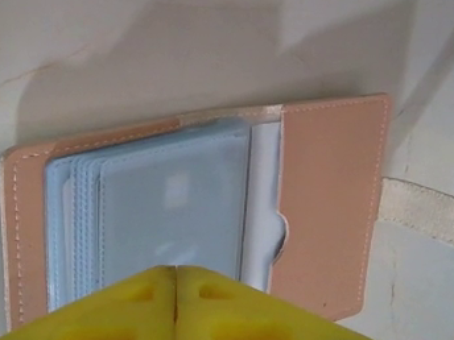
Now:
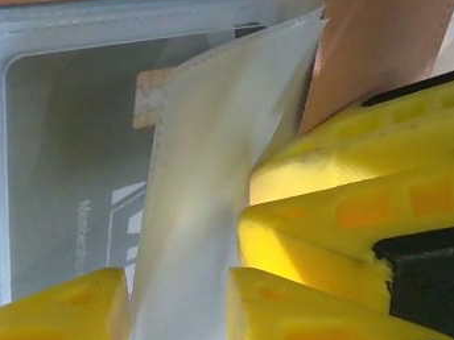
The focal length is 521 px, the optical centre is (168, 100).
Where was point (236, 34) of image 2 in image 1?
[221, 152]
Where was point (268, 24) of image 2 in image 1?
[241, 143]
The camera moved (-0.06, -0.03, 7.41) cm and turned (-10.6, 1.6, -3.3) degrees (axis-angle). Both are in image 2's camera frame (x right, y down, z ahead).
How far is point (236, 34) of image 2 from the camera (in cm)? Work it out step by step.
Match in image 1: (221, 152)
Lens distortion: small
With the camera's turn undone = (221, 152) rotated by (10.6, -1.6, 3.3) degrees = (206, 58)
Disparity in x = 206 − 236 = -30 px
Pixels from centre = 206 − 168 = 38 px
Depth = (focal length × move right − pixels from centre × move ahead) ÷ disparity = (521 × (-0.06) − 38 × 7.41) ÷ (-30) = (-31.26 − 281.58) ÷ (-30) = -312.84 ÷ (-30) = 10.4 cm
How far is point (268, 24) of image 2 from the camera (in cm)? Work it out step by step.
Match in image 1: (241, 143)
Lens distortion: small
With the camera's turn undone = (241, 143) rotated by (10.6, -1.6, 3.3) degrees = (226, 50)
Disparity in x = 226 − 268 = -42 px
Pixels from centre = 226 − 168 = 58 px
Depth = (focal length × move right − pixels from centre × move ahead) ÷ disparity = (521 × (-0.06) − 58 × 7.41) ÷ (-42) = (-31.26 − 429.78) ÷ (-42) = -461.04 ÷ (-42) = 11.0 cm
